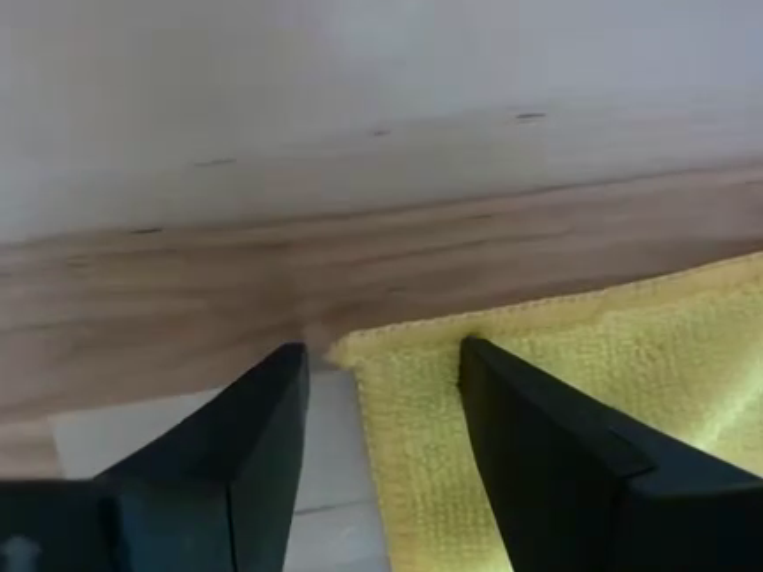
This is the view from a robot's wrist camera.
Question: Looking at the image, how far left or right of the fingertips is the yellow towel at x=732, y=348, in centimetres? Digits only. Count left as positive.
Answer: -6.9

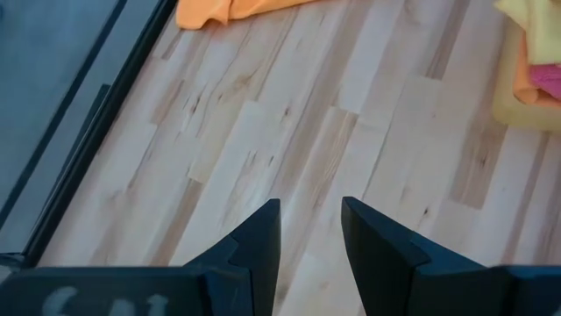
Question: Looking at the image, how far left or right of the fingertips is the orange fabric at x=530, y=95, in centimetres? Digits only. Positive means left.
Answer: -26.8

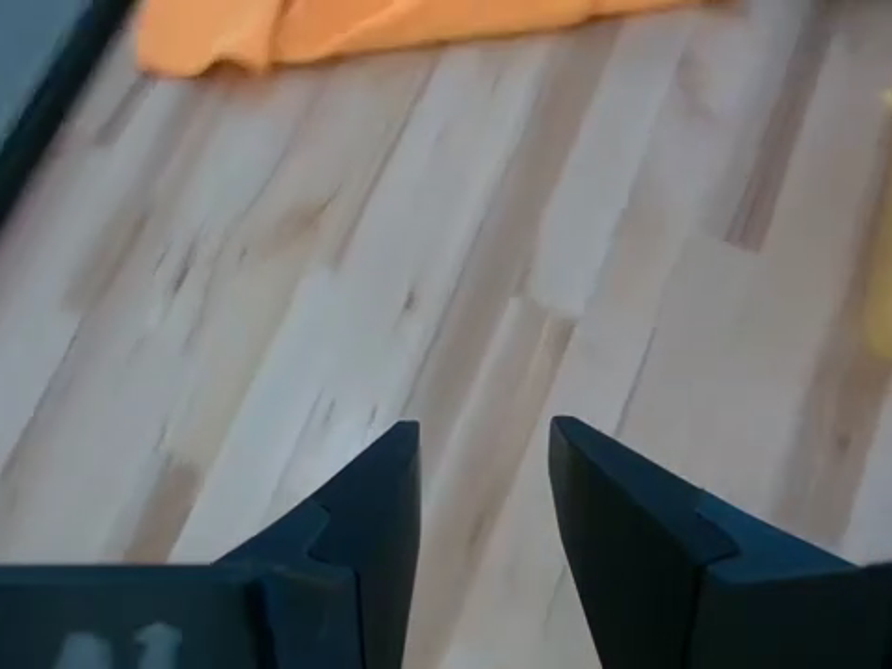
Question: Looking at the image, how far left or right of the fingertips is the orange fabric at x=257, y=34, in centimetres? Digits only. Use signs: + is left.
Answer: +12.7

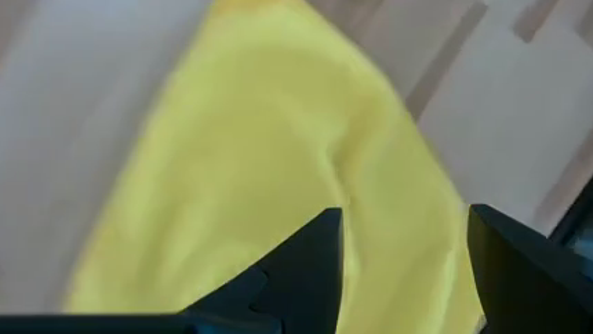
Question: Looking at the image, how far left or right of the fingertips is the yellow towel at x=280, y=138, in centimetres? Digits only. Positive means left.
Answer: +5.4

